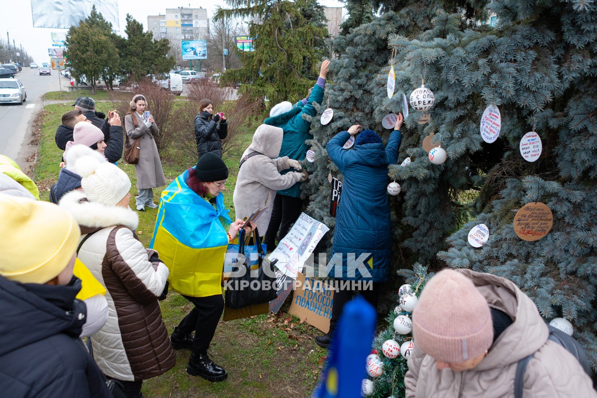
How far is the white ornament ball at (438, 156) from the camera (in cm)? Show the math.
Edge pixels: (428, 155), (447, 155)
True size ≈ 14.0 cm
Size in the image = 447 - 428 = 19 px
Focal length ≈ 410 px
Depth = focal length * true size / size in the image = 410 * 14.0 / 19 = 302.1 cm
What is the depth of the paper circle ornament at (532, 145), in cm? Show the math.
Edge pixels: (530, 131), (530, 162)
True size ≈ 19.6 cm
Size in the image = 162 - 131 = 31 px
Depth = focal length * true size / size in the image = 410 * 19.6 / 31 = 259.2 cm
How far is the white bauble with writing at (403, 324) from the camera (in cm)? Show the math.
Edge pixels: (402, 314), (402, 334)
True size ≈ 14.1 cm
Size in the image = 334 - 314 = 20 px
Depth = focal length * true size / size in the image = 410 * 14.1 / 20 = 289.1 cm
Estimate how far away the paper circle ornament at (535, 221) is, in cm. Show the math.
Edge pixels: (513, 222), (552, 222)
True size ≈ 24.8 cm
Size in the image = 552 - 513 = 39 px
Depth = focal length * true size / size in the image = 410 * 24.8 / 39 = 260.7 cm
